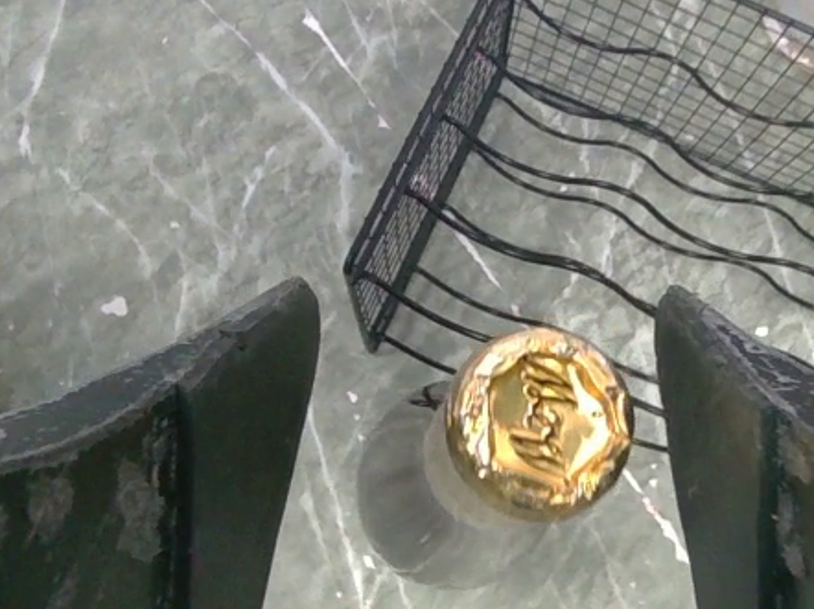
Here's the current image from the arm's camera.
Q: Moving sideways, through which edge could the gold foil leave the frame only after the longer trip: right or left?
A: left
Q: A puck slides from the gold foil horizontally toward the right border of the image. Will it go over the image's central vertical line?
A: no
